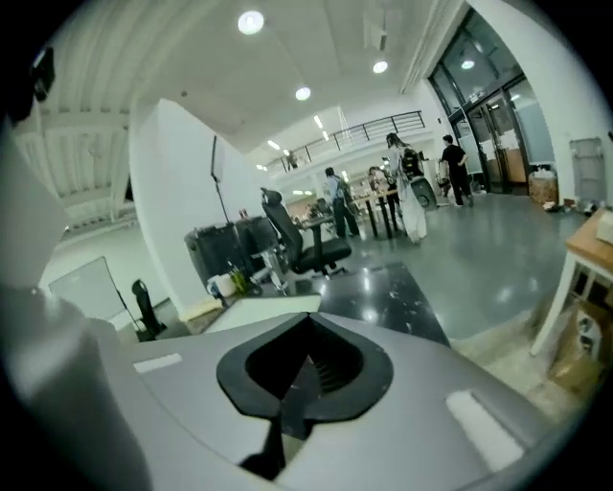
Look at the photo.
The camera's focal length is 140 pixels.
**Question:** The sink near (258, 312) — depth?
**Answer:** 489 mm

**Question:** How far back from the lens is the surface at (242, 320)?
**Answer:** 453 mm

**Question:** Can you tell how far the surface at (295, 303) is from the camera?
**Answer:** 472 mm

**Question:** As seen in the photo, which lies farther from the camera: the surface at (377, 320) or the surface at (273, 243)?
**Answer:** the surface at (273, 243)

